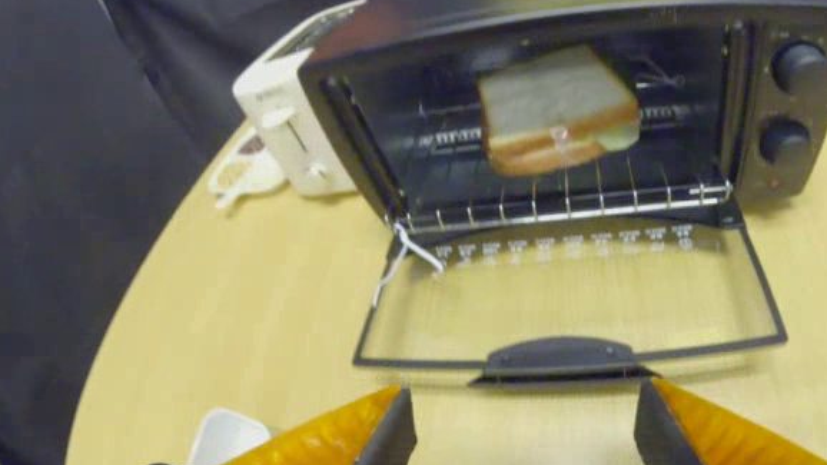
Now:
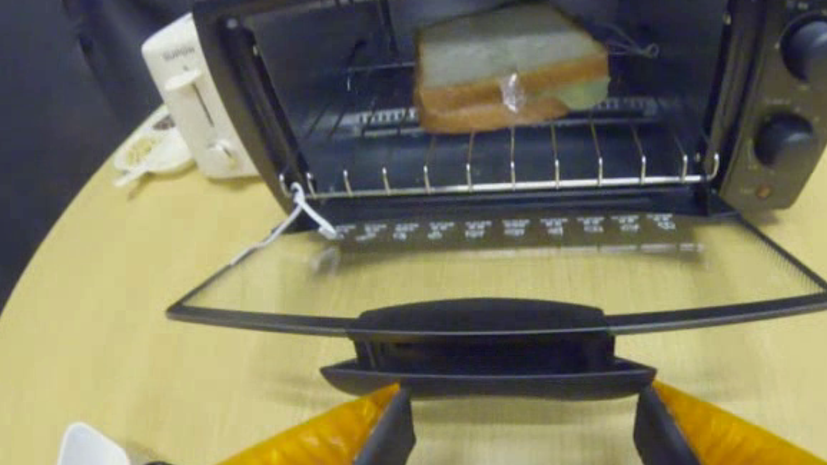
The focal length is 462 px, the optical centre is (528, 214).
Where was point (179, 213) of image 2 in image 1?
[279, 229]
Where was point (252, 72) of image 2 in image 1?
[353, 119]
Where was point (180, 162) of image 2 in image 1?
[274, 183]
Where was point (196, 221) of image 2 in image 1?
[297, 234]
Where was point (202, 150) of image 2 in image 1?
[297, 173]
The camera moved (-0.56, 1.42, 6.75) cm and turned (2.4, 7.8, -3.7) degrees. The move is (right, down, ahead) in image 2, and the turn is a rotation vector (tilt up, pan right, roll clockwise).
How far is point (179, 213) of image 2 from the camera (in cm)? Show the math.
Same point in image 1: (279, 229)
Lens distortion: too large to triangulate
Estimated depth ≈ 30.9 cm
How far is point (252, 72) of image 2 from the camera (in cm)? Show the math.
Same point in image 1: (353, 119)
Lens distortion: too large to triangulate
Estimated depth ≈ 19.4 cm
